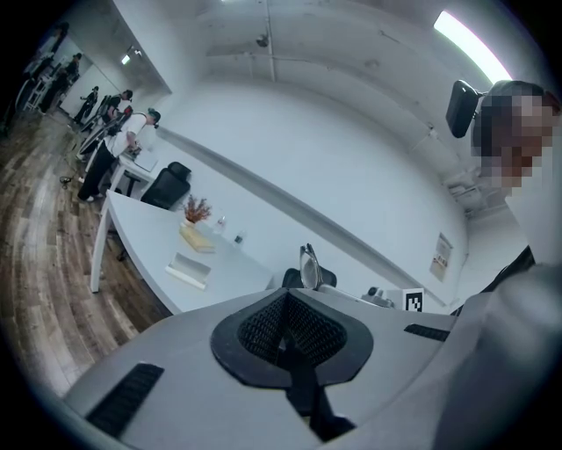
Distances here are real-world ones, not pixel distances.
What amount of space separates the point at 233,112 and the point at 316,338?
218.0 cm

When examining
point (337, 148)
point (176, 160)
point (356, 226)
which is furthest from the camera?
point (176, 160)

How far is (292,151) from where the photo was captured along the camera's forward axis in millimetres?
1297

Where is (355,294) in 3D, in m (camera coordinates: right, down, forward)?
(0.753, 0.743, 1.207)

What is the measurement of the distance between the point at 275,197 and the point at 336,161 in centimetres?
76.0

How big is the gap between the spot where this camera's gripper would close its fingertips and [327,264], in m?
1.29

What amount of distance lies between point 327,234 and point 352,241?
0.28m

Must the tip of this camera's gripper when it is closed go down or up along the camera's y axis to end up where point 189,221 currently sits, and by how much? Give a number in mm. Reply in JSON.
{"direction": "up", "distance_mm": 77}

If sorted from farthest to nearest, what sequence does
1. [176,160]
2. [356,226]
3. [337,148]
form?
1. [176,160]
2. [337,148]
3. [356,226]

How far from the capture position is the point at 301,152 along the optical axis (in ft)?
4.24

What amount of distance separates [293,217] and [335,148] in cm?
89.9

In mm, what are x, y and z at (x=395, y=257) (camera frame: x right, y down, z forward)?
(1170, 342, 1130)

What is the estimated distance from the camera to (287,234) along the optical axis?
1330 millimetres

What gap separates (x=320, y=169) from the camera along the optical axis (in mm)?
1263

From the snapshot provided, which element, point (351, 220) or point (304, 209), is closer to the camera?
point (351, 220)

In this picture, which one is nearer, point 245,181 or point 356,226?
point 356,226

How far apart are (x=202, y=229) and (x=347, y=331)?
4.285 feet

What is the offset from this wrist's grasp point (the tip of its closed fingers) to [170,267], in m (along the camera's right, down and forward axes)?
(-0.424, 0.106, 0.282)

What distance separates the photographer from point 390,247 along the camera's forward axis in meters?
1.15

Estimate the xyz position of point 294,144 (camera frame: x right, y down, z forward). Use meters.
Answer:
(0.118, -0.864, 1.309)

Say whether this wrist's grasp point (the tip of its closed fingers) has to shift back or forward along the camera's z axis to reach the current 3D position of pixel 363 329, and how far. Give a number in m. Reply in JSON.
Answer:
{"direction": "back", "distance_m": 0.057}

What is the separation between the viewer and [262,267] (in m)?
1.19

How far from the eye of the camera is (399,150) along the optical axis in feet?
4.20

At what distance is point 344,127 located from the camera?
1.33 m

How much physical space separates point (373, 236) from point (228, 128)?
80.69 inches

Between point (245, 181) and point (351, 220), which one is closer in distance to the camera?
point (351, 220)

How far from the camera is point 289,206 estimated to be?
1375mm
